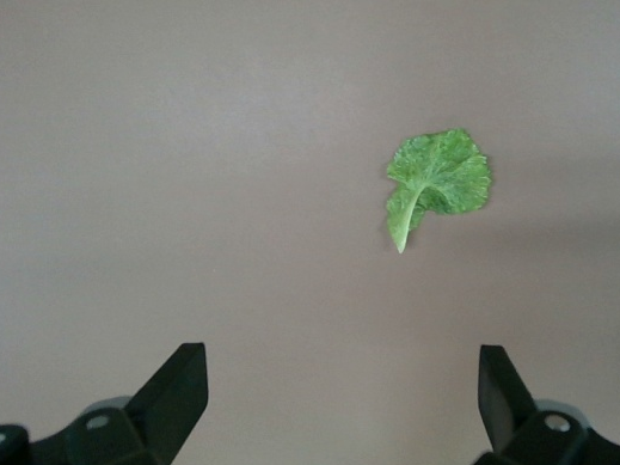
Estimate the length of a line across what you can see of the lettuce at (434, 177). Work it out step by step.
True size ≈ 13.9 cm
Edge pixels: (386, 205), (479, 153)
Size in pixels = sqrt((479 - 386)^2 + (205 - 153)^2) = 107 px
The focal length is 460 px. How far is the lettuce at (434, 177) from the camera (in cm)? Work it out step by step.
Depth = focal length * true size / size in pixels = 460 * 13.9 / 107 = 59.8 cm
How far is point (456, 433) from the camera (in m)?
0.665
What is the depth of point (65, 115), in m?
0.650
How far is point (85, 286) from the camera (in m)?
0.685
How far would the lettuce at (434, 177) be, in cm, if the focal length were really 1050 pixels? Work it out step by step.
Depth = focal length * true size / size in pixels = 1050 * 13.9 / 107 = 136.4 cm
